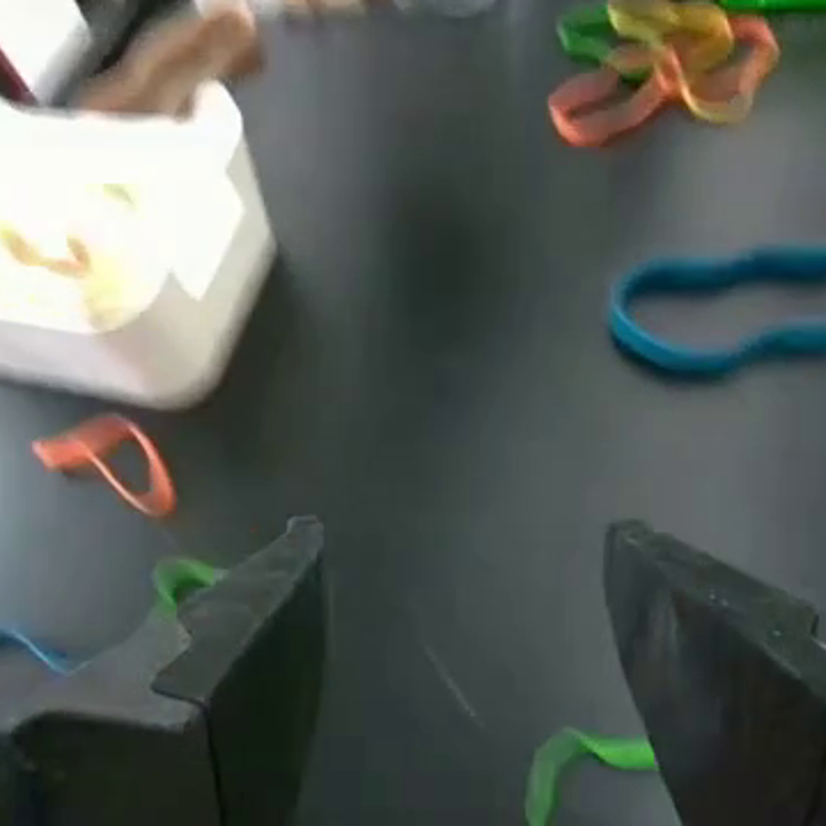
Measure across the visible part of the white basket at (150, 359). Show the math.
Real span ~ 14.6 cm
Edge pixels: (0, 375), (54, 112)
Span in the image = sqrt((54 - 0)**2 + (375 - 112)**2) = 268 px
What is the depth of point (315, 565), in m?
0.091
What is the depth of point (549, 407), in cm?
33.3
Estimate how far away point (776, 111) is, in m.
0.392
